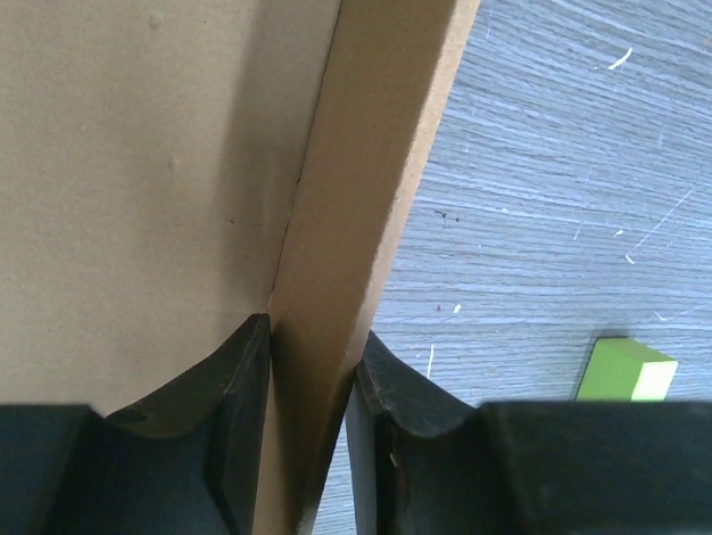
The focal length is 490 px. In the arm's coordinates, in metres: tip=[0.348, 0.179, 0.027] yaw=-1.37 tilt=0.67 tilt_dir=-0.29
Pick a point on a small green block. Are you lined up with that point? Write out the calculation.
Small green block: pixel (627, 370)
Going straight down, the gripper lands at: (286, 309)
Error right in the image ≈ 0.156 m
Error up in the image ≈ -0.047 m
Image right, in the arm's axes = (cos(yaw), sin(yaw)) = (cos(-1.37), sin(-1.37)) = (0.199, -0.980)
Image up, in the arm's axes = (-sin(yaw), cos(yaw)) = (0.980, 0.199)
Move = error right × image right + error up × image up = 0.156 × (0.199, -0.980) + (-0.047) × (0.980, 0.199) = (-0.015, -0.162) m
New position = tip + move = (0.348, 0.179) + (-0.015, -0.162) = (0.333, 0.017) m
Distance to move = √((-0.015)² + (-0.162)²) = 0.163 m
Lined up (within 0.02 m)? 0.163 ≥ 0.02, so no
